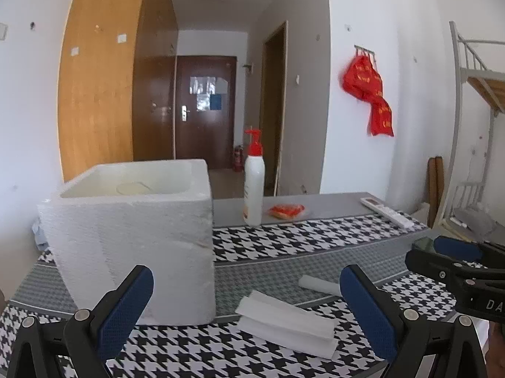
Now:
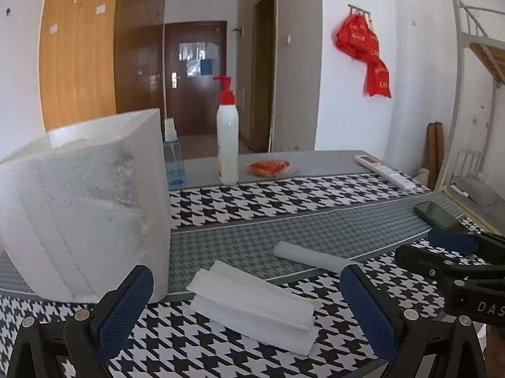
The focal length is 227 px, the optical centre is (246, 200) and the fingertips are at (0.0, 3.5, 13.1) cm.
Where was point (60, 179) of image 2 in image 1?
[147, 223]
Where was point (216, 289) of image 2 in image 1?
[259, 311]
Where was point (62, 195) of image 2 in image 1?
[147, 235]
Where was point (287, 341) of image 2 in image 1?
[315, 349]
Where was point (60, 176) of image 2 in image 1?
[148, 221]
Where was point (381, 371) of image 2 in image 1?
[381, 372]
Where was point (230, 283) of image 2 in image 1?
[268, 307]
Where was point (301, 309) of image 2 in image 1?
[325, 324]
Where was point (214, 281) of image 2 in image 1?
[256, 305]
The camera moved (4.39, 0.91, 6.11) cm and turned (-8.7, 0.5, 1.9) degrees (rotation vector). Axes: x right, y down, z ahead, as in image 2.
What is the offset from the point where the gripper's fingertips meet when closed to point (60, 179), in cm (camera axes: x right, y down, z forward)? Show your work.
Match in image 1: (147, 223)
Lens distortion: too large to triangulate
Depth by eye ≈ 11.6 cm
Right of the camera ≈ -12.7 cm
Down from the camera ≈ -1.4 cm
Offset = (right, down, depth) - fingertips = (-12.7, -1.4, 11.6) - (0.0, 3.5, 13.1) = (-12.7, -4.9, -1.5) cm
Would closing now pinch that exact spot? no
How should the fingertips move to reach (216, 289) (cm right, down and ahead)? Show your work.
Match in image 1: (259, 311)
Lens distortion: too large to triangulate
Depth by eye ≈ 19.6 cm
Right of the camera ≈ -2.7 cm
Down from the camera ≈ 8.2 cm
Offset = (right, down, depth) - fingertips = (-2.7, 8.2, 19.6) - (0.0, 3.5, 13.1) = (-2.7, 4.7, 6.5) cm
Would closing now pinch that exact spot? no
